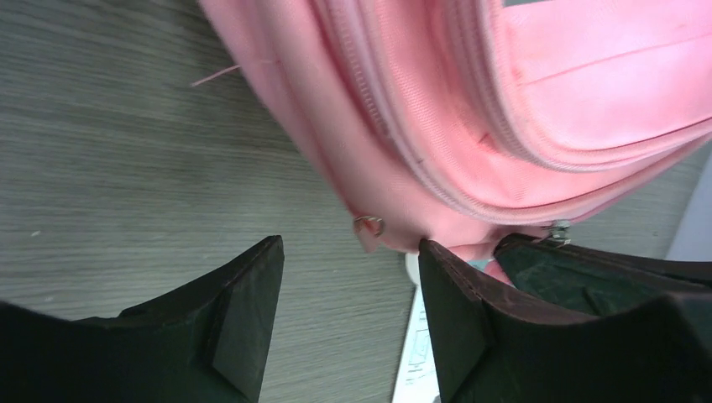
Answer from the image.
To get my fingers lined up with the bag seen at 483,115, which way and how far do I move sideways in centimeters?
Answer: right 4.0
